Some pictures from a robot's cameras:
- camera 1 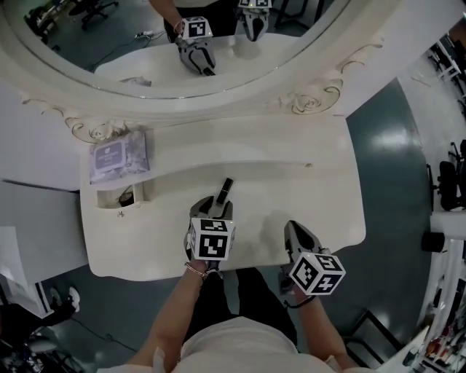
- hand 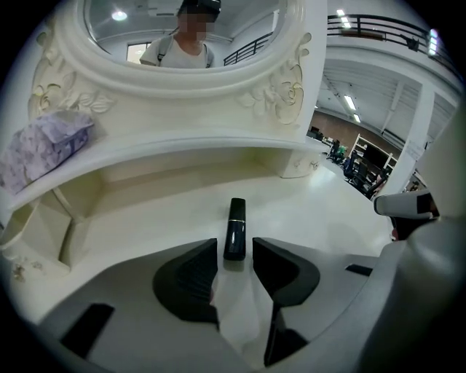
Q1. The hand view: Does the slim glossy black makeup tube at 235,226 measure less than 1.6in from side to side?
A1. Yes

